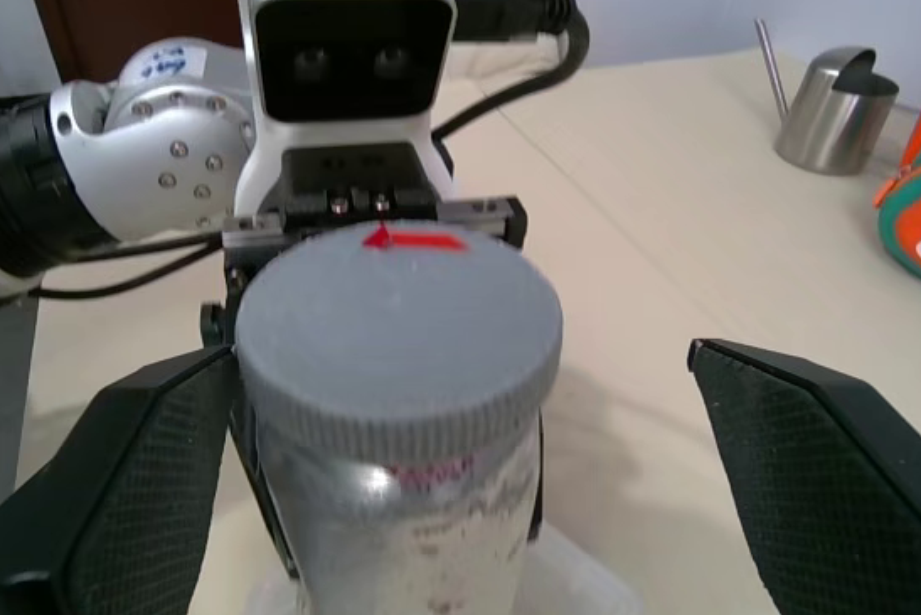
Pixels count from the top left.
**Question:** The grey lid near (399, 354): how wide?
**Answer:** 4.5 centimeters

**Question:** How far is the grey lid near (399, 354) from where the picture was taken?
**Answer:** 8.8 centimeters

